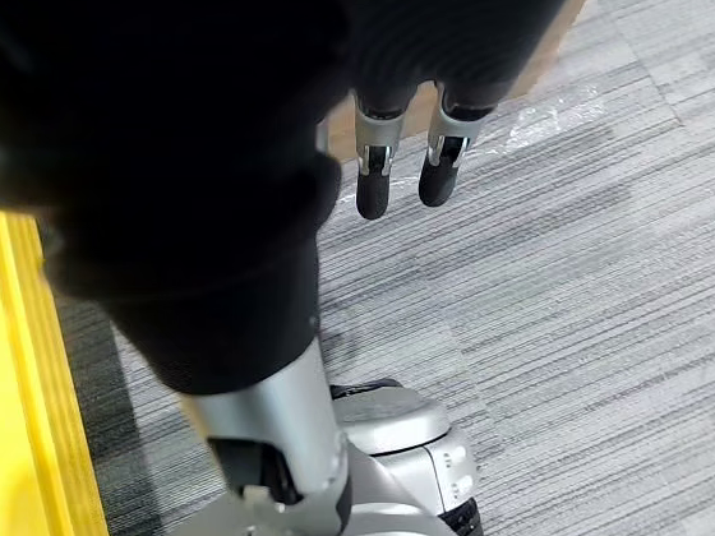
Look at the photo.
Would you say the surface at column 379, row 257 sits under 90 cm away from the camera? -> Yes
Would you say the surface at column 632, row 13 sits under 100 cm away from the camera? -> Yes
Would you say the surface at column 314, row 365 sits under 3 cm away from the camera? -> No
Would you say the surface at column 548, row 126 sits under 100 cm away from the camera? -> Yes
